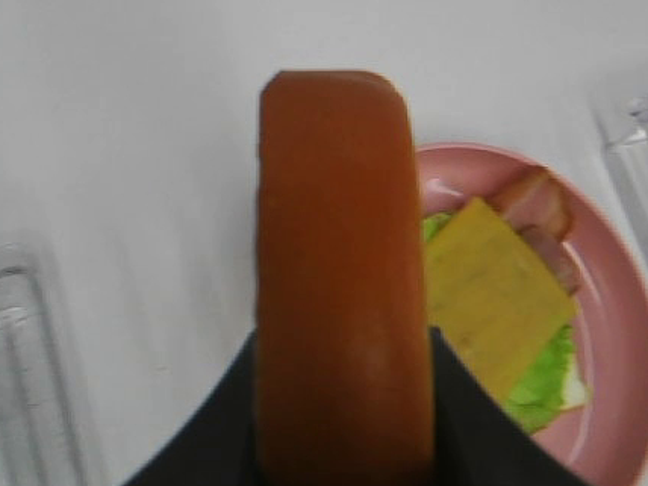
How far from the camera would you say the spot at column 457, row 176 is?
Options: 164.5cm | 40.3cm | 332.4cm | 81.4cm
40.3cm
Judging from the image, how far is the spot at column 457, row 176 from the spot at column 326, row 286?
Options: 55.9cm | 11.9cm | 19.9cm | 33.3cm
33.3cm
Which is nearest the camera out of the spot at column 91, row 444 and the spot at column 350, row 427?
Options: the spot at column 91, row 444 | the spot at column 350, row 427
the spot at column 350, row 427
